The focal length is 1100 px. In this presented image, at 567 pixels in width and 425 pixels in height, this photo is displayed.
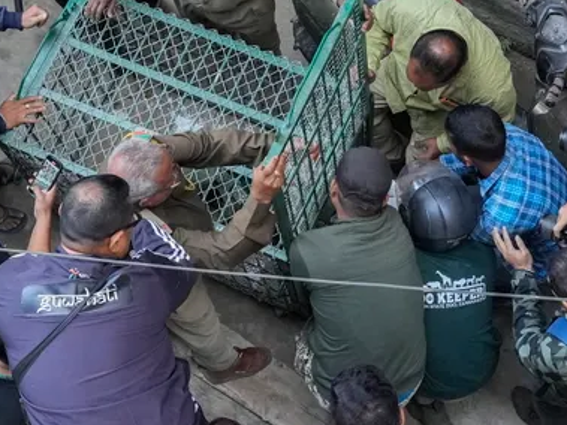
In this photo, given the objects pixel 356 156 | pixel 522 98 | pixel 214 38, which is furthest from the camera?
pixel 522 98

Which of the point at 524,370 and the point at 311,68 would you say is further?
the point at 524,370

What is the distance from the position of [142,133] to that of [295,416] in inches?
54.0

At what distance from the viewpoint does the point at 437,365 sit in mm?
4448

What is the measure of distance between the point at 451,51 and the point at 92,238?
1584 millimetres

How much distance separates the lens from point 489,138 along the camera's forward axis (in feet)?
13.6

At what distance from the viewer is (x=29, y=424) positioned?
391 centimetres

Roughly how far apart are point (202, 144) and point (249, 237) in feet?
1.31

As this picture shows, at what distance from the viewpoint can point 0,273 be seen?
3732 mm

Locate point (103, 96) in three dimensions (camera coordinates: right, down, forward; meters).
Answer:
(-0.75, -0.49, 4.64)

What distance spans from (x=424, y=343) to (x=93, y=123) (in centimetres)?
162

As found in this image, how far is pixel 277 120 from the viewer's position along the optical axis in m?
4.49

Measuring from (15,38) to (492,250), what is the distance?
9.43ft

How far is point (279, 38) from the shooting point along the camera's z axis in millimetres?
5397

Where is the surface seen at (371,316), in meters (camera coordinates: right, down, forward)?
(0.32, 0.37, 4.03)

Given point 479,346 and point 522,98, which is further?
point 522,98

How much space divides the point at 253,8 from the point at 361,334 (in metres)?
1.66

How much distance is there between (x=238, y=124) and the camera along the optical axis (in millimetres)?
4482

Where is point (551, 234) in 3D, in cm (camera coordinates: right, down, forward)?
(105, 8, 431)

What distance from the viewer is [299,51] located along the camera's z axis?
565cm

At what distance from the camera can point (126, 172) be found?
12.7ft

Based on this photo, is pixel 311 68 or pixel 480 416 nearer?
pixel 311 68

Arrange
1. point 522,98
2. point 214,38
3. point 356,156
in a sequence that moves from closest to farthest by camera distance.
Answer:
1. point 356,156
2. point 214,38
3. point 522,98
